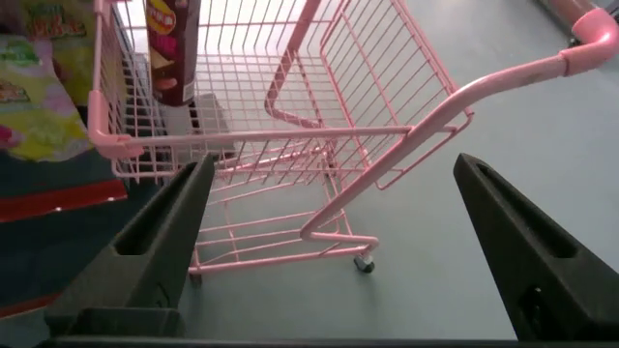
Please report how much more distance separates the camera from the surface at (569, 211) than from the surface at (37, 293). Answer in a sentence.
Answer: Measured from the camera, the surface at (569, 211) sits behind the surface at (37, 293) by 0.67 meters.
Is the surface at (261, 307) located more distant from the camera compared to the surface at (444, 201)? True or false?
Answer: False
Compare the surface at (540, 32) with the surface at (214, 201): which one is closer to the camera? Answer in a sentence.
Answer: Of the surface at (540, 32) and the surface at (214, 201), the one in front from the camera's view is the surface at (214, 201).
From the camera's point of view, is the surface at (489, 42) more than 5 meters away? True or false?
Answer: False
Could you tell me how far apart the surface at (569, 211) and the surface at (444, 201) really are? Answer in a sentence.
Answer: The surface at (444, 201) lies at a distance from the surface at (569, 211) of about 0.65 meters.
